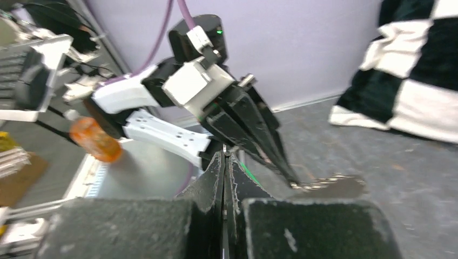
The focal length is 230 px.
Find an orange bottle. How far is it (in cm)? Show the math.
Location: (88, 134)
Edges: (65, 113), (116, 160)
Size in pixels = √((116 − 65)² + (160 − 113)²) = 69 px
Actual size ≈ 20.9 cm
Distance = focal length × actual size ÷ size in pixels = 230 × 20.9 ÷ 69 = 69.7 cm
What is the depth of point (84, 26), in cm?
60.2
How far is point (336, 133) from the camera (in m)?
0.610
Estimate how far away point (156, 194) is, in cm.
63.9
